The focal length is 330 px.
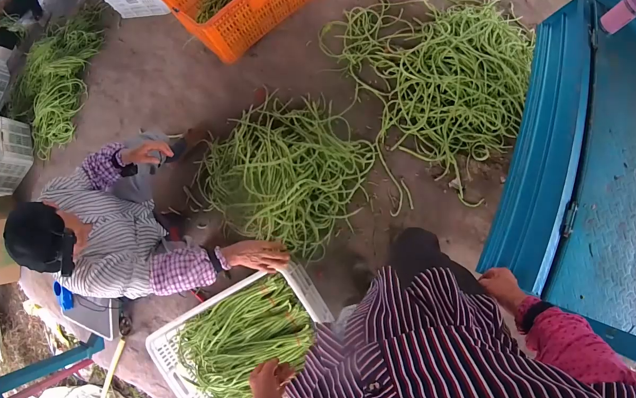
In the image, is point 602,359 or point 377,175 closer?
point 602,359

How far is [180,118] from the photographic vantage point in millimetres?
1350

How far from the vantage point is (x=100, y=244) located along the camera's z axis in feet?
2.588

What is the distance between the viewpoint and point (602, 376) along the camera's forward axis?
18.9cm

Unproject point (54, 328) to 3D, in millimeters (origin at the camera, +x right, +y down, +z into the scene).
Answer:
(-2096, 924, 1777)

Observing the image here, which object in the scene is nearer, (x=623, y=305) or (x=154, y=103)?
(x=623, y=305)

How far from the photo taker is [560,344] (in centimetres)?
29.7

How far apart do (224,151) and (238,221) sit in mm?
279

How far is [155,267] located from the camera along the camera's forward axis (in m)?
0.803

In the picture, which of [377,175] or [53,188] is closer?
[53,188]

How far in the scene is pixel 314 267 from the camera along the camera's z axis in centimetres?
121.3

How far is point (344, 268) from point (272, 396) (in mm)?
743

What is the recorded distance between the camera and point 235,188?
116.8 cm

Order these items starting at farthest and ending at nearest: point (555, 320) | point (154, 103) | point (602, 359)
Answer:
point (154, 103) → point (555, 320) → point (602, 359)

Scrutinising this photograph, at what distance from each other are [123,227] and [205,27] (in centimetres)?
74.6

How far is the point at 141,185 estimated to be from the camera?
1.065m

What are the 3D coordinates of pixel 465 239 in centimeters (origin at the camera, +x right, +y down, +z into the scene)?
(58.6, 15.2, 119.2)

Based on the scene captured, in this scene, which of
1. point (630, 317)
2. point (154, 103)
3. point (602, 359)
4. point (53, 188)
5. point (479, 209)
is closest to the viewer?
point (602, 359)

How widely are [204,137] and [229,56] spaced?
371 mm

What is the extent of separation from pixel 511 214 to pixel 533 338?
0.581 m

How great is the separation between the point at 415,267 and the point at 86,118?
5.901 feet

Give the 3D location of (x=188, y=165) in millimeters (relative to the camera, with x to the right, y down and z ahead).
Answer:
(-560, -151, 1326)

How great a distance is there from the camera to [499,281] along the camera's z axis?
0.489m
